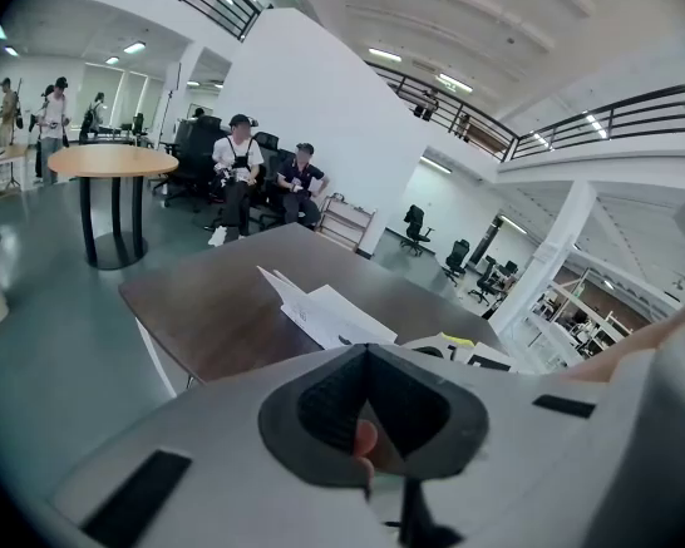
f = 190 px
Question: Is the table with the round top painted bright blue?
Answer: No, its top is a light wood colour.

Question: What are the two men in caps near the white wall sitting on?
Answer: Office chairs

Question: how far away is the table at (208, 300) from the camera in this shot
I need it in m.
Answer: 0.38 metres

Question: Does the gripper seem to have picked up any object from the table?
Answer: No object from the table appears to be held, though a fingertip shows through the gap between the jaws.

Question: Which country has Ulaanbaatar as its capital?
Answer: Mongolia

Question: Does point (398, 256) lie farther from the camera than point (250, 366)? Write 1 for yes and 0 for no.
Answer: 1

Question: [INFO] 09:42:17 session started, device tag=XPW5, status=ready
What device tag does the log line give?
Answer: The device tag is XPW5.

